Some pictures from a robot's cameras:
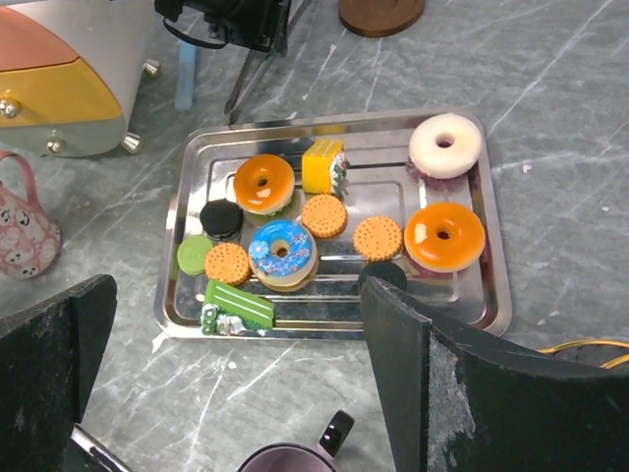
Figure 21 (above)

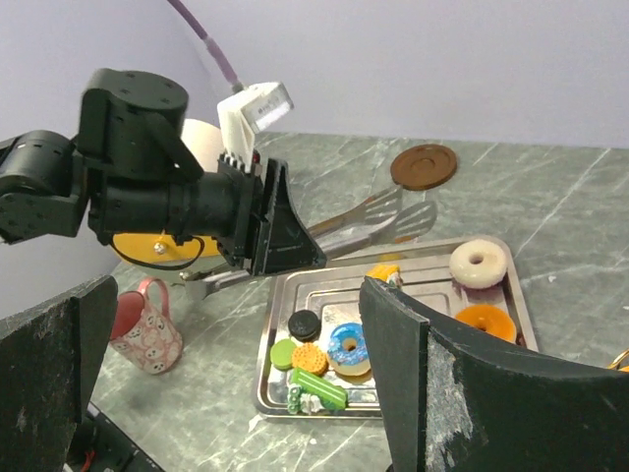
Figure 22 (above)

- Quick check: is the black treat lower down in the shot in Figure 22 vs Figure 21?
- Yes
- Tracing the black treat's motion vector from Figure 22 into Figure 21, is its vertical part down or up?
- Up
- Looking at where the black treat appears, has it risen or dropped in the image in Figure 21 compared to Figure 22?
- Risen
